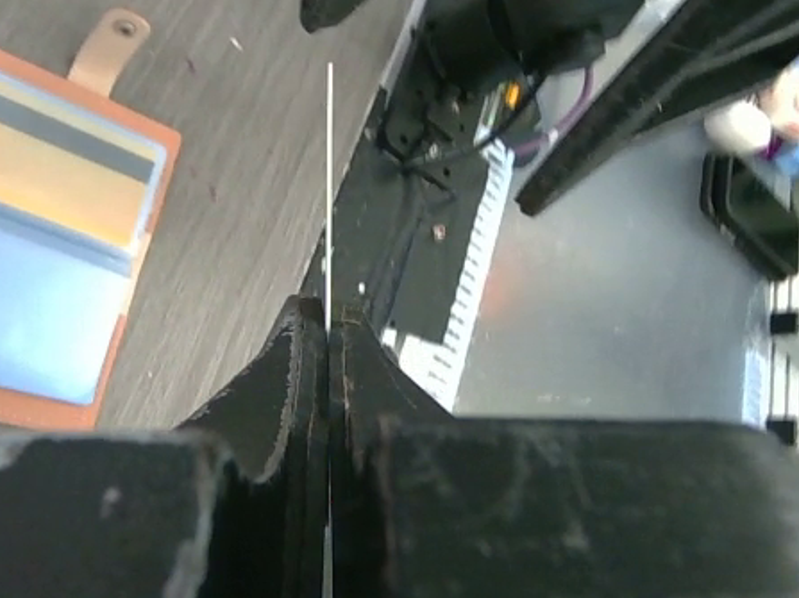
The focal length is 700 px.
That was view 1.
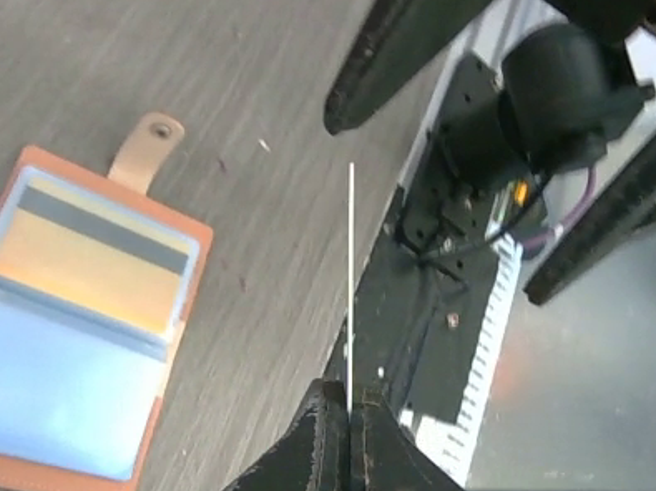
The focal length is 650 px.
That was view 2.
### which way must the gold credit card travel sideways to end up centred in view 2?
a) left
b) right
b)

